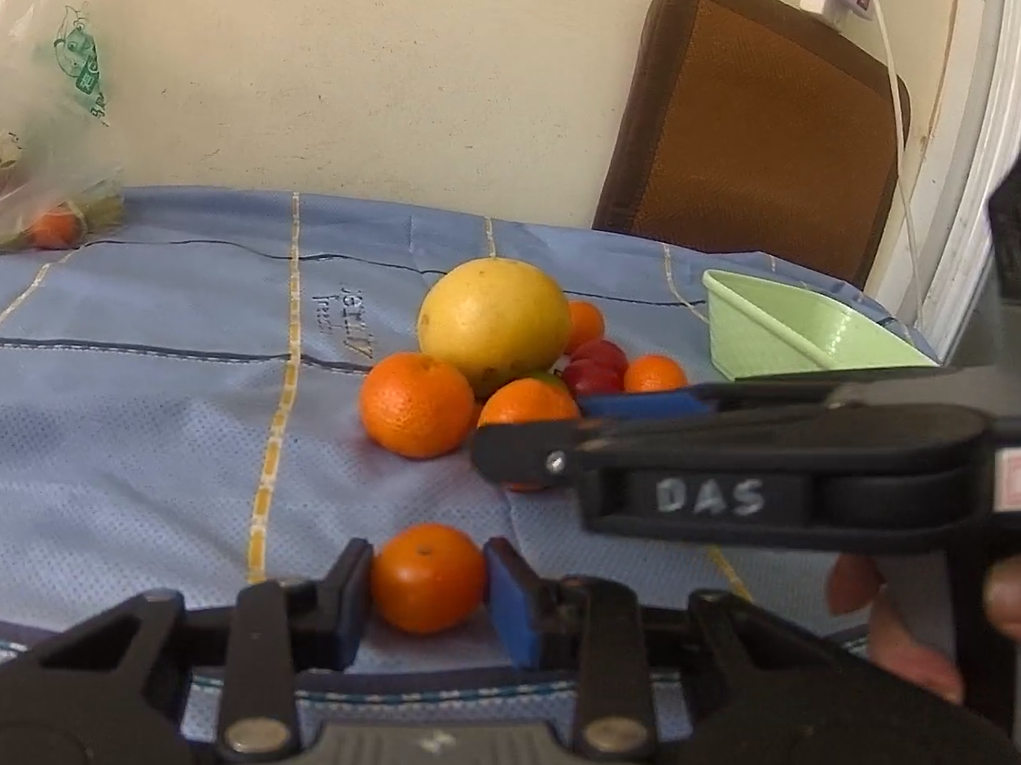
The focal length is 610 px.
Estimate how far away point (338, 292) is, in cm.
33.9
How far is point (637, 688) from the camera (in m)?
0.07
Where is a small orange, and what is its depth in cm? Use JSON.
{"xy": [428, 579], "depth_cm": 13.6}
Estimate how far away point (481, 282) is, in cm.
23.8
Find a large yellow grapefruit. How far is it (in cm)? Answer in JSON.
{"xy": [493, 322], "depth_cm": 23.5}
